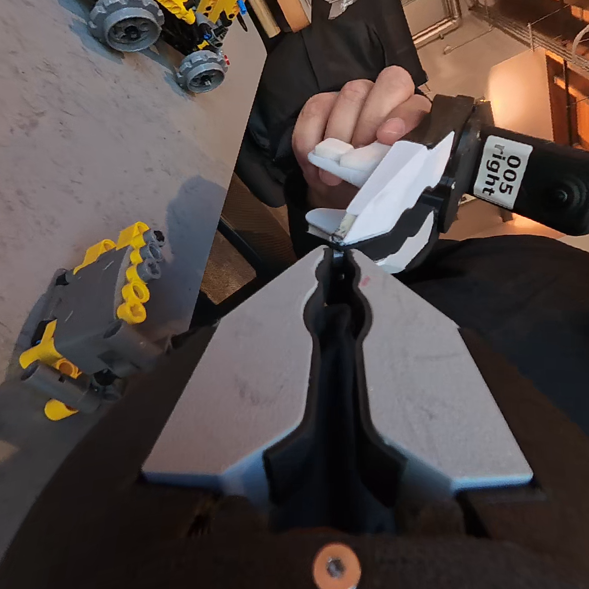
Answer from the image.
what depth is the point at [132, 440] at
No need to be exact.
Approximately 7 cm.
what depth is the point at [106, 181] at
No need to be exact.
Approximately 21 cm.
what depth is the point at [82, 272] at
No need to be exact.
Approximately 15 cm.
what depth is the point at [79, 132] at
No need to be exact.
Approximately 21 cm.
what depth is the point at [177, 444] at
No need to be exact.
Approximately 7 cm.
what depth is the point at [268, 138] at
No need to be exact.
Approximately 109 cm.
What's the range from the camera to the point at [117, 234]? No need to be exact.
Approximately 20 cm.
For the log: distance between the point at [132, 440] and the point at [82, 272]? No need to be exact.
Approximately 10 cm.
